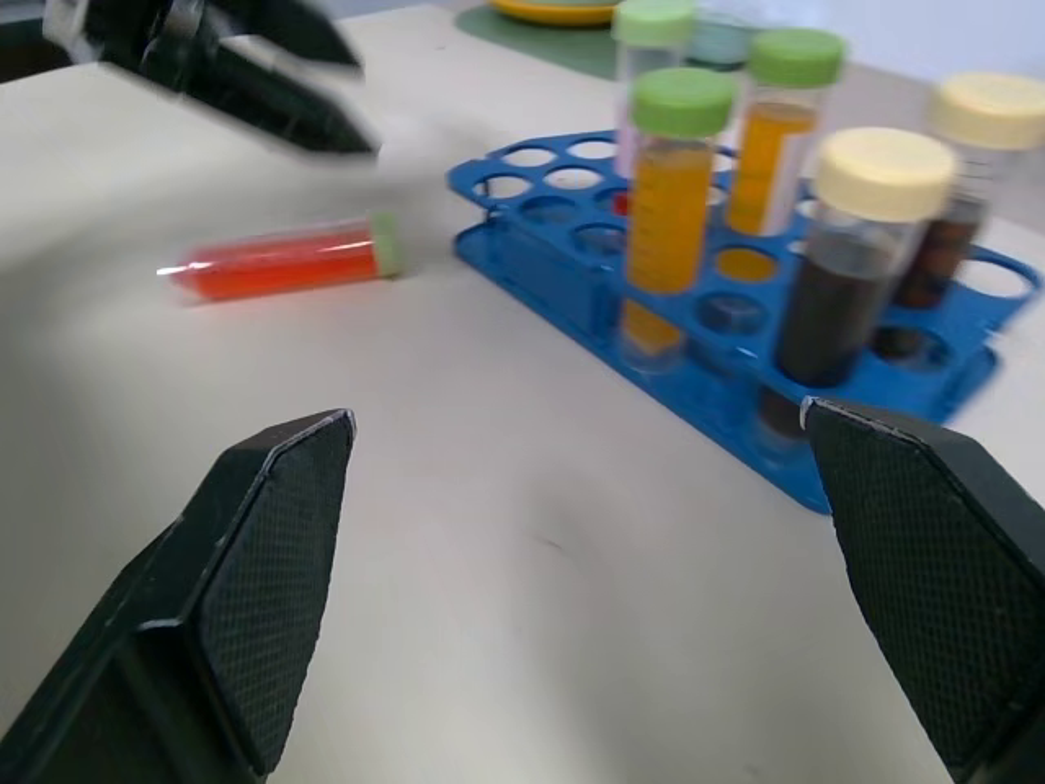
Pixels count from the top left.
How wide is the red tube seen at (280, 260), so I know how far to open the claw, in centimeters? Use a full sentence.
A grasp on the red tube seen at (280, 260) requires a jaw opening of about 2.8 centimeters.
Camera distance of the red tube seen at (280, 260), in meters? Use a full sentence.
The z-distance from the camera to the red tube seen at (280, 260) is 0.314 meters.
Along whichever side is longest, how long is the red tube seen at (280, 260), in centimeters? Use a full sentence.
The length of the red tube seen at (280, 260) is about 10.6 centimeters.
